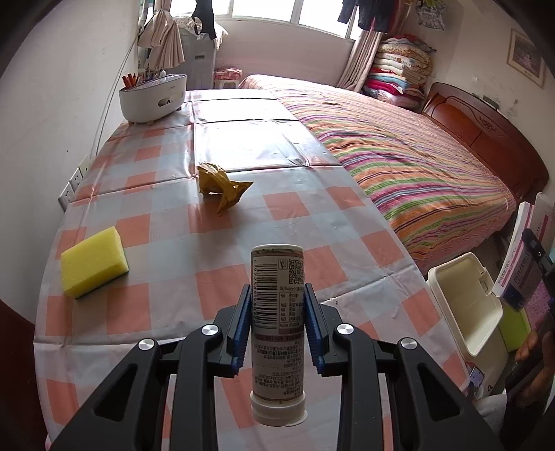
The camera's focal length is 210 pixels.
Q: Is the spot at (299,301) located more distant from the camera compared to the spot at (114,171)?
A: No
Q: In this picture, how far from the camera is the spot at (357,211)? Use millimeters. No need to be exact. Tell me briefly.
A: That's 329 mm.
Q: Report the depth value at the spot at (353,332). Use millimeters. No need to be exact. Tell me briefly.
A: Roughly 72 mm.
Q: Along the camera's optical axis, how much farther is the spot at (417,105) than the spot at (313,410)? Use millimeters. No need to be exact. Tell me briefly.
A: Roughly 1712 mm farther from the camera.
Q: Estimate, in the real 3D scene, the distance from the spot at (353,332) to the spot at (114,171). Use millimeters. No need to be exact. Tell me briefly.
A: 449 mm or so.
